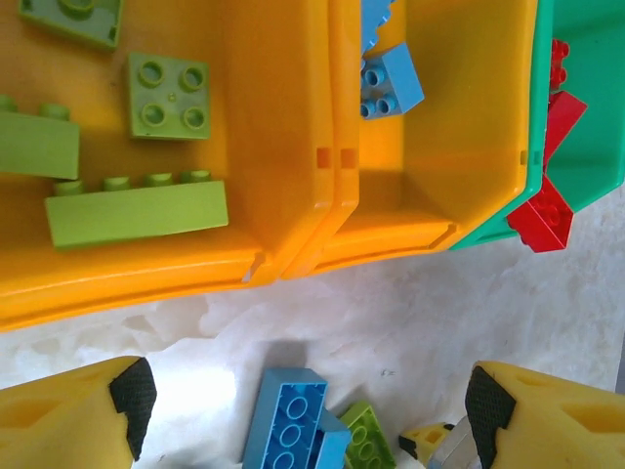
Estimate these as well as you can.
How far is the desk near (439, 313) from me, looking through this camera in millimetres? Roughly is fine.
300
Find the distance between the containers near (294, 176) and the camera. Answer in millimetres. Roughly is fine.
139
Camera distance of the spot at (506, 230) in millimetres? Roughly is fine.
268
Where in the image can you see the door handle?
door handle not found
